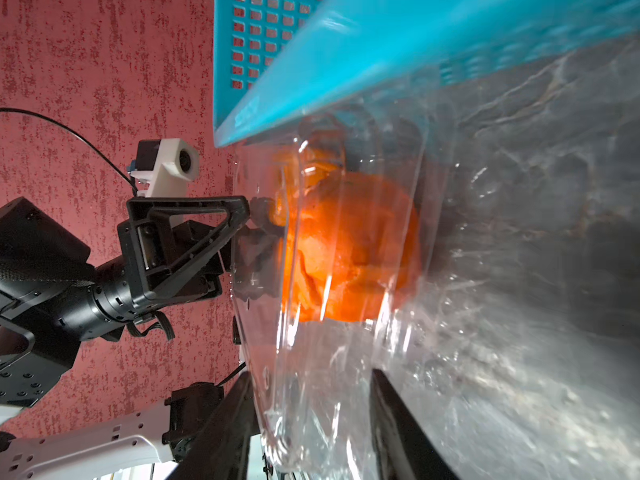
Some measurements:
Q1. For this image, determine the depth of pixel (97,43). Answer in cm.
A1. 50.5 cm

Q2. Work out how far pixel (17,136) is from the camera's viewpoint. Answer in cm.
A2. 46.9 cm

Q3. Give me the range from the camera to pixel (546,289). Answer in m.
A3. 0.110 m

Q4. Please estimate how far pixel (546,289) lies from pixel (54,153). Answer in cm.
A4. 74.5 cm

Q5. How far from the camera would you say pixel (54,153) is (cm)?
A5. 49.7 cm

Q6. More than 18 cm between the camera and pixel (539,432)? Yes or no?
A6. No

